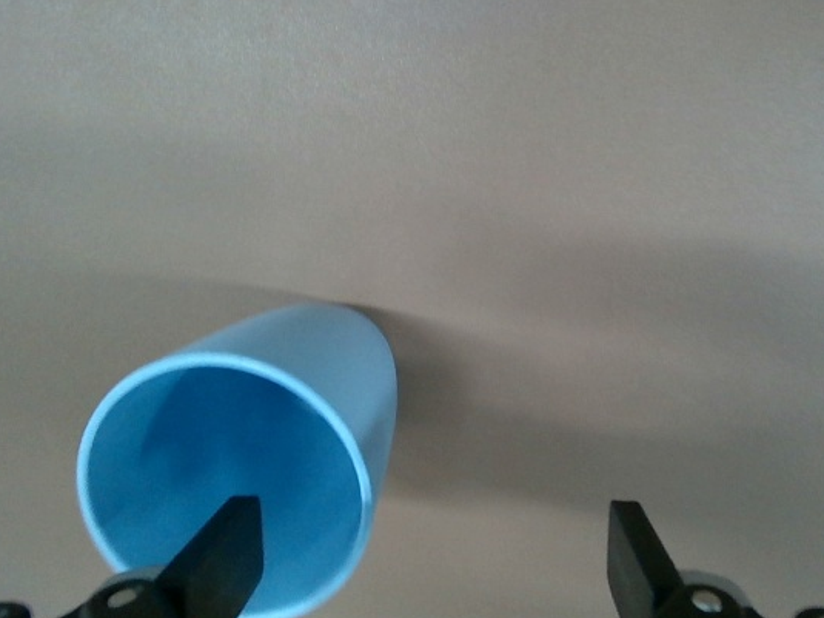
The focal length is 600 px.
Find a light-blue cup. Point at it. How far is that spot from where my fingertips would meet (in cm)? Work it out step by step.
Where the fingertips would meet: pixel (440, 513), depth ~ 16.4 cm
Light-blue cup: pixel (276, 409), depth ~ 24.3 cm
Ahead = object depth - fingertip depth = 24.3 - 16.4 = 7.9 cm
Right of the fingertips ~ -7.2 cm
Down from the fingertips ~ -1.4 cm
Distance = sqrt(ahead**2 + right**2 + down**2) = sqrt(7.9**2 + (-7.2)**2 + (-1.4)**2) = 10.8 cm
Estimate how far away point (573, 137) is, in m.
0.23
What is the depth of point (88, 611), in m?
0.10
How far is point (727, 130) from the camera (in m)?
0.23
